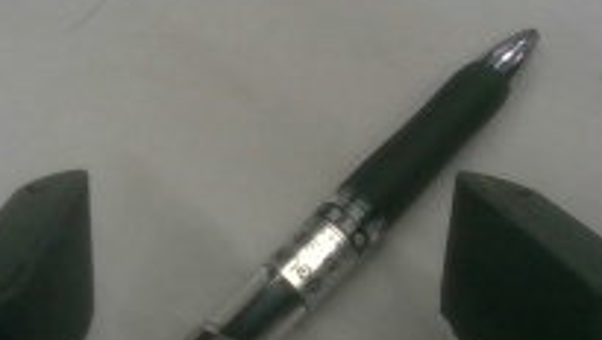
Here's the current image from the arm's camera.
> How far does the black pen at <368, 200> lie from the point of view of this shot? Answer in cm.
11.8 cm.
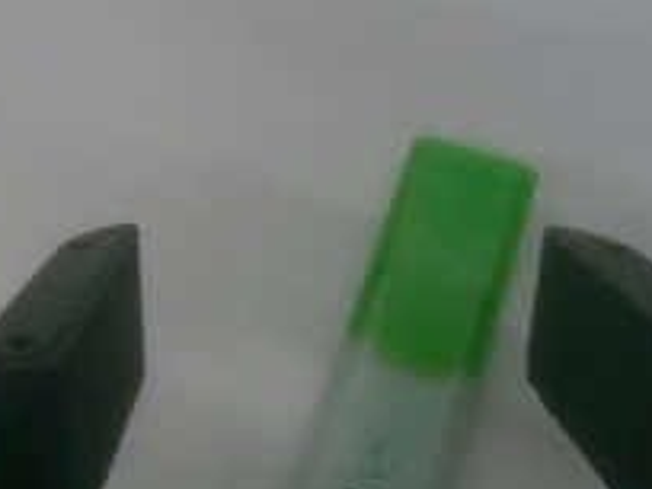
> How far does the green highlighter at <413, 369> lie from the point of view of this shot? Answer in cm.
11.4 cm.
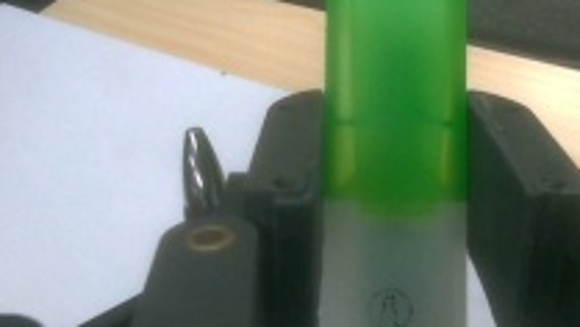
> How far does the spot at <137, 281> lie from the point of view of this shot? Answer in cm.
27.0 cm.
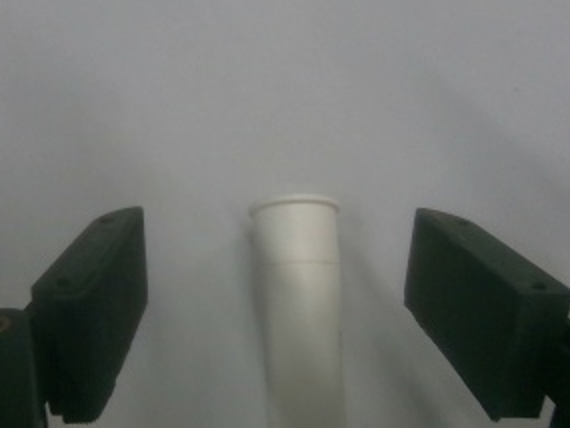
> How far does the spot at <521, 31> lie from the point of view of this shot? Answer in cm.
15.9 cm.
